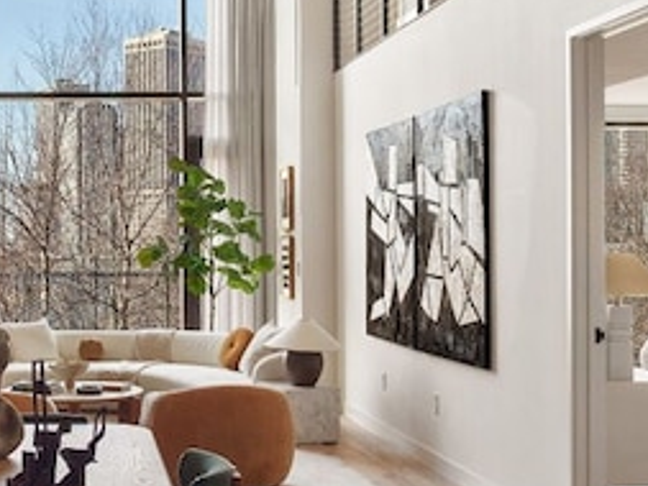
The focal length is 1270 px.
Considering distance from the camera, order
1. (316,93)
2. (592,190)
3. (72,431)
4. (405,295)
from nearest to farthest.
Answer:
(72,431)
(592,190)
(405,295)
(316,93)

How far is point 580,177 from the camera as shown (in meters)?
5.66

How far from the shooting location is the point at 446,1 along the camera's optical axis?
7.57m

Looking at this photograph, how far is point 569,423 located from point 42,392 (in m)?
2.90

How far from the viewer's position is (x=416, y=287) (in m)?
8.02

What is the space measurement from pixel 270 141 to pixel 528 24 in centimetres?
572

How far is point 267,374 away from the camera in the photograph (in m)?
8.52

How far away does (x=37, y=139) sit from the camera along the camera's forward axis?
1160 cm

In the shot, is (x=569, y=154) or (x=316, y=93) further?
(x=316, y=93)

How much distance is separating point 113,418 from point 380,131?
8.76 feet

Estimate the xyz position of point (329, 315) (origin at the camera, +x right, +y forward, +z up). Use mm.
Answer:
(37, 10471, -599)

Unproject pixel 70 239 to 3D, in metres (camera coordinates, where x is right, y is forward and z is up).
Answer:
(-2.31, 11.48, 0.04)

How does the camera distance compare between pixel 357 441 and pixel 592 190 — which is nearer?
pixel 592 190

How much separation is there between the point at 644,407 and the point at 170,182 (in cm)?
665

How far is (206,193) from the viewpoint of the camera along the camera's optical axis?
448 inches

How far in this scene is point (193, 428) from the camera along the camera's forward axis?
21.5ft

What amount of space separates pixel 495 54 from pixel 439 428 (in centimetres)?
225

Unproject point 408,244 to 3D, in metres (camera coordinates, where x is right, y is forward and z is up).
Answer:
(0.53, 8.18, -0.01)

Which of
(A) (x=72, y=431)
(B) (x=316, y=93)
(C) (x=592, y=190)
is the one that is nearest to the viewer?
(A) (x=72, y=431)

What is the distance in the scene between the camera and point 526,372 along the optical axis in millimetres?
6199

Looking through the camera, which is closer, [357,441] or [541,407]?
[541,407]

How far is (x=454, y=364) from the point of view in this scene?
735cm

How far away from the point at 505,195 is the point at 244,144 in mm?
5495
